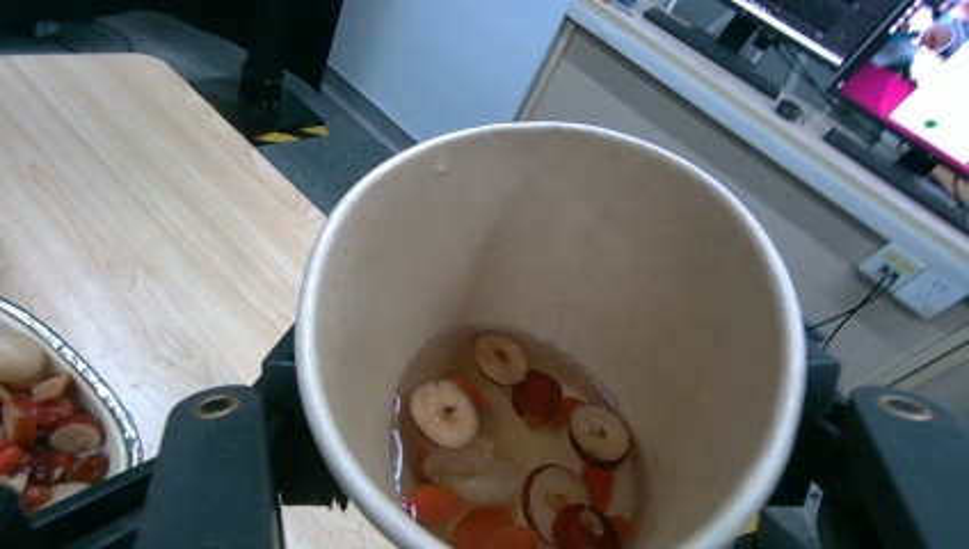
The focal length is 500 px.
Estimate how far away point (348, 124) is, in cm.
176.8
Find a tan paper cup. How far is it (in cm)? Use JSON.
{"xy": [540, 229], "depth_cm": 11.7}
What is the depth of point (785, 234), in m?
1.179
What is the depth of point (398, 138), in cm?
175.0
